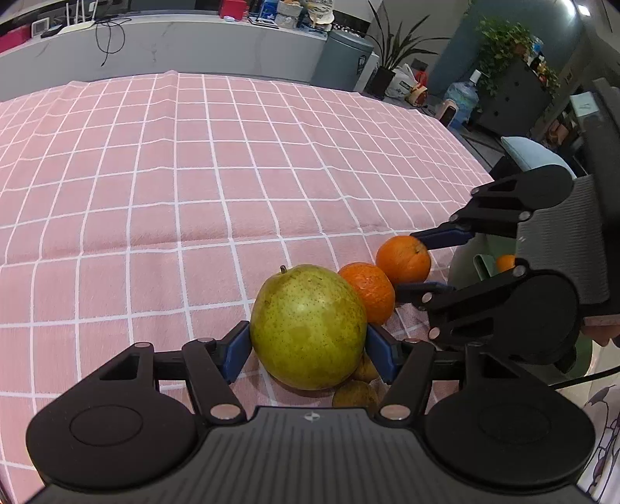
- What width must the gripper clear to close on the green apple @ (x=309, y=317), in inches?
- 2.2 inches
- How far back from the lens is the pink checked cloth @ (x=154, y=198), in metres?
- 0.208 metres
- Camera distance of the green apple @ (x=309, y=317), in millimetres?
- 127 millimetres
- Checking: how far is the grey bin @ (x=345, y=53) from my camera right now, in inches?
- 47.2 inches
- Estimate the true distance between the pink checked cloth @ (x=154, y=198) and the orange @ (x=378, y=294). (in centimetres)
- 18.9 centimetres
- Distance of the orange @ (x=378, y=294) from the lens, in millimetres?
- 177 millimetres
